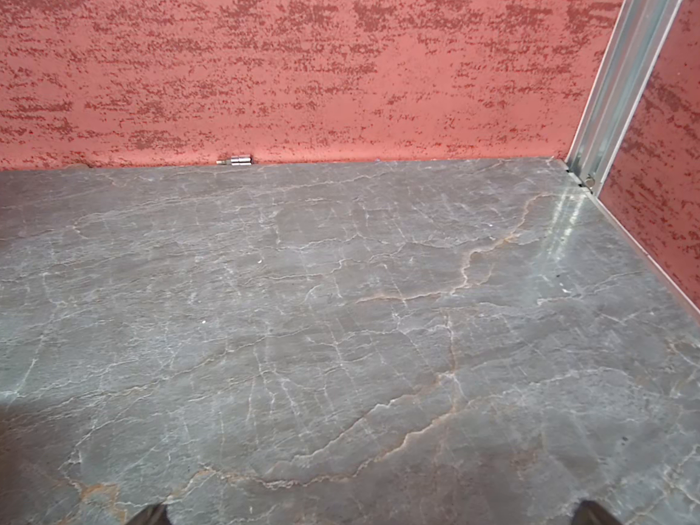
<question>I need the actual distance from the spot at (507, 503) to the spot at (191, 212), not the on-screen one.
1: 83 mm
2: 159 mm
3: 303 mm
4: 579 mm</question>
<answer>3: 303 mm</answer>
<question>what is distance of the spot at (403, 67) to the camera
1: 751 mm
2: 409 mm</question>
<answer>2: 409 mm</answer>
<question>am i right that the spot at (319, 393) is further from camera than the spot at (191, 212)
1: Yes
2: No</question>
<answer>2: No</answer>
<question>between the spot at (536, 48) and the spot at (507, 503) which is further from camera
1: the spot at (536, 48)
2: the spot at (507, 503)</question>
<answer>1: the spot at (536, 48)</answer>
<question>How far into the scene is the spot at (59, 450), counting from the camera?
1: 199 mm
2: 40 mm
3: 117 mm
4: 69 mm</question>
<answer>1: 199 mm</answer>
<question>Estimate, in the real 3D scene, the distance from the spot at (403, 67) to the spot at (319, 393).
1: 1185 mm
2: 610 mm
3: 162 mm
4: 314 mm</question>
<answer>4: 314 mm</answer>
<question>How long would a straight line from the spot at (536, 48) to the spot at (59, 450) be?
1: 475 mm
2: 270 mm
3: 153 mm
4: 836 mm</question>
<answer>1: 475 mm</answer>
<question>how far away is the spot at (451, 19) from the camera in this shot
1: 169 mm
2: 257 mm
3: 389 mm</question>
<answer>3: 389 mm</answer>
